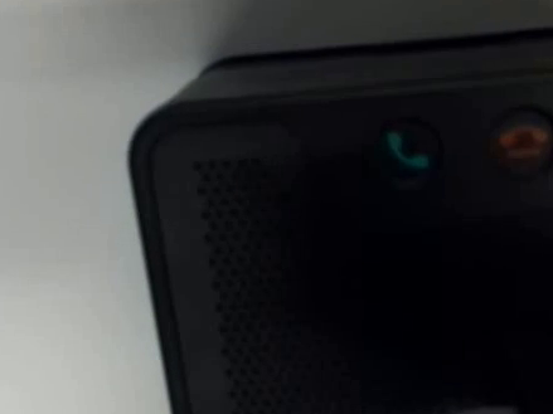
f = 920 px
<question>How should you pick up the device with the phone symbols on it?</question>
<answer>Grip it gently by its sides and avoid pressing the buttons.</answer>
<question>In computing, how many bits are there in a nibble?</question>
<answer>Four bits</answer>
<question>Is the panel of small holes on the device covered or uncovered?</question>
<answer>Uncovered</answer>
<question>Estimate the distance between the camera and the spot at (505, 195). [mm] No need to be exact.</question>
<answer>From where the picture was taken, the spot at (505, 195) is about 159 millimeters away.</answer>
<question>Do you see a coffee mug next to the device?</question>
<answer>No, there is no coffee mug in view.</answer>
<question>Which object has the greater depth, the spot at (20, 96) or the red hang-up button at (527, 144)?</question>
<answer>Of the spot at (20, 96) and the red hang-up button at (527, 144), the one sitting further away is the spot at (20, 96).</answer>
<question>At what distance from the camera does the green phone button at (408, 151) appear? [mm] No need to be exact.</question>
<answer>From the lens, the green phone button at (408, 151) is about 159 millimeters away.</answer>
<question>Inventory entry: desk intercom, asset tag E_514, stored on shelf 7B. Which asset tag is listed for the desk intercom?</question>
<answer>E_514</answer>
